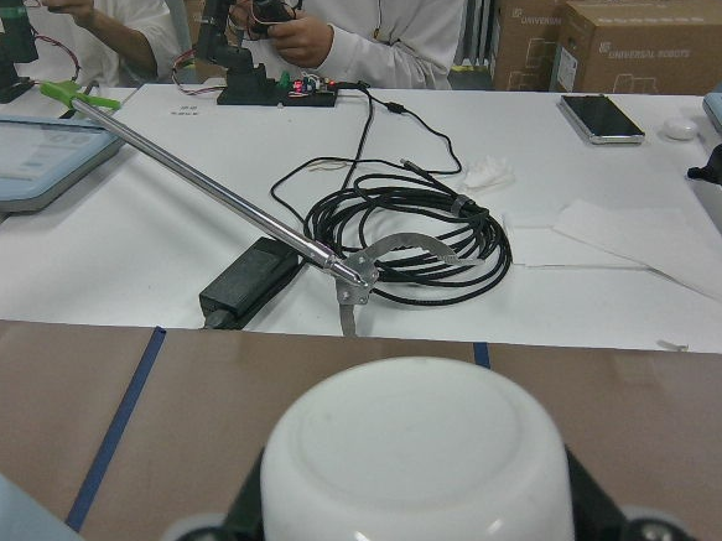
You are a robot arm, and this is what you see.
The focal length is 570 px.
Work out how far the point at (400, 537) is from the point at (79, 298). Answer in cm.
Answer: 56.1 cm
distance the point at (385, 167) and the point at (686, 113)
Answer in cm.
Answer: 51.1 cm
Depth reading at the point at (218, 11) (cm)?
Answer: 93.6 cm
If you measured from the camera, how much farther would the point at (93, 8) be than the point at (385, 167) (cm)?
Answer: 38.1 cm
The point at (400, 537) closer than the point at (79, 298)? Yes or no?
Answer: yes
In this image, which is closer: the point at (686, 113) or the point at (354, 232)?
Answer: the point at (354, 232)
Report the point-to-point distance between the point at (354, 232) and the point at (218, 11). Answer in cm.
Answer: 52.7 cm
